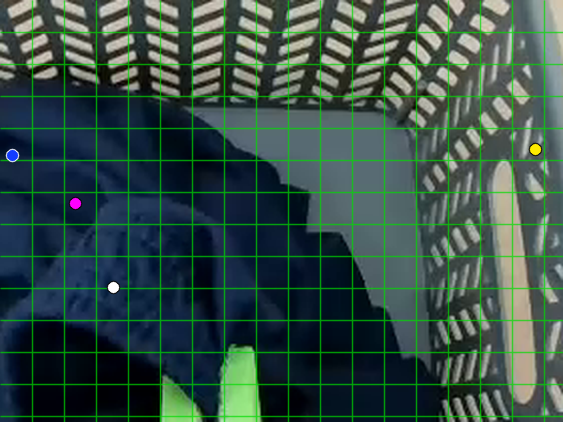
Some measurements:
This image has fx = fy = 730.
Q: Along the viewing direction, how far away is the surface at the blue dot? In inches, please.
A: 9.7 inches.
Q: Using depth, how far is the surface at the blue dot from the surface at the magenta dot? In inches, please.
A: 1.8 inches.
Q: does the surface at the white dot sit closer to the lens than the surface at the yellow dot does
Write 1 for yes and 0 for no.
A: 1
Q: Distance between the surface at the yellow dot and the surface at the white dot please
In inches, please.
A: 5.9 inches.
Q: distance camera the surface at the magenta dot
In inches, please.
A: 8.7 inches.
